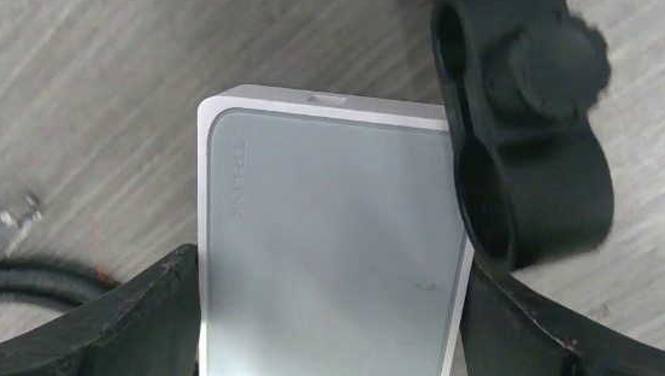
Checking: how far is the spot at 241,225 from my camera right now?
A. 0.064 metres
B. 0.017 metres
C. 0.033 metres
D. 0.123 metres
D. 0.123 metres
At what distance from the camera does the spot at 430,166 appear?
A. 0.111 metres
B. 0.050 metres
A. 0.111 metres
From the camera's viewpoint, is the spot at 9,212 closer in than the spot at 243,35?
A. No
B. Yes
A. No
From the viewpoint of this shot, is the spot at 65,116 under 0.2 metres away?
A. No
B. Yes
B. Yes
